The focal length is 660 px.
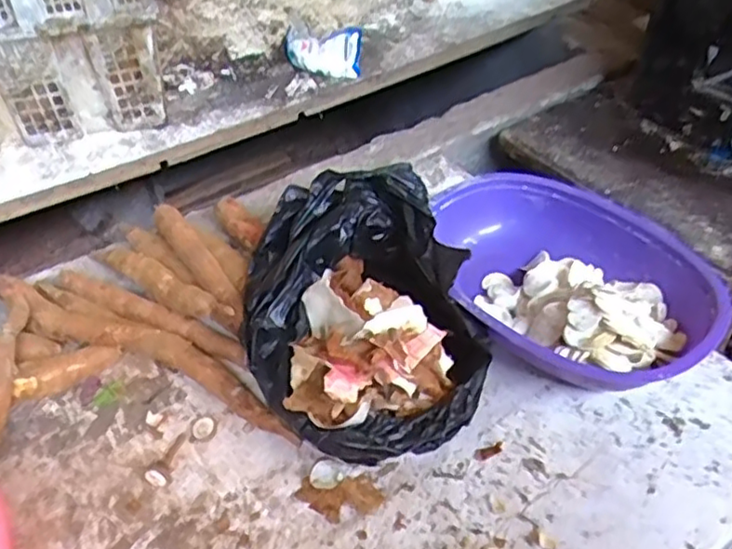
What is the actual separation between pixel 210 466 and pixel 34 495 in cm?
15.0

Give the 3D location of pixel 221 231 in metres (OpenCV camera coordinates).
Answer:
(-0.171, -0.051, 0.787)

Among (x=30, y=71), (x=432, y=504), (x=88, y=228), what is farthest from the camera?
(x=88, y=228)

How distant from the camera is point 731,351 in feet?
3.750

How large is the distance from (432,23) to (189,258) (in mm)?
667

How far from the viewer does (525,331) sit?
0.643 m

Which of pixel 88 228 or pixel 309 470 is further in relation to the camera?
pixel 88 228

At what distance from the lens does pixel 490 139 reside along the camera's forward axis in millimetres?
935

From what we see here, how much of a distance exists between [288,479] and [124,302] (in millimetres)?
272

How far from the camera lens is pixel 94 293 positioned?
704mm

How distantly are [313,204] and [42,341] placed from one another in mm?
301

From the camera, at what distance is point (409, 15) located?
45.49 inches

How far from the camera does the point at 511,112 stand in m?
0.984

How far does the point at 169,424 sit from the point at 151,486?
0.063 m

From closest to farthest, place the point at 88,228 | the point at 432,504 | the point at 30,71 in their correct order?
the point at 432,504 → the point at 30,71 → the point at 88,228

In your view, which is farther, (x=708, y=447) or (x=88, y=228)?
(x=88, y=228)

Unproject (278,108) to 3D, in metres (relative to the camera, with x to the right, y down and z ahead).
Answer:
(-0.125, -0.237, 0.944)

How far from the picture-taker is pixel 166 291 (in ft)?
2.224

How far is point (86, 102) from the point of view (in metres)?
0.868

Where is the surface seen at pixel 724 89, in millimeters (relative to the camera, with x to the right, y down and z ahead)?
(493, -254, 908)

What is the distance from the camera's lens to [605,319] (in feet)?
1.885

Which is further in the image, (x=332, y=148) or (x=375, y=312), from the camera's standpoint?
(x=332, y=148)

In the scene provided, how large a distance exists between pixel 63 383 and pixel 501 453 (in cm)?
41.4
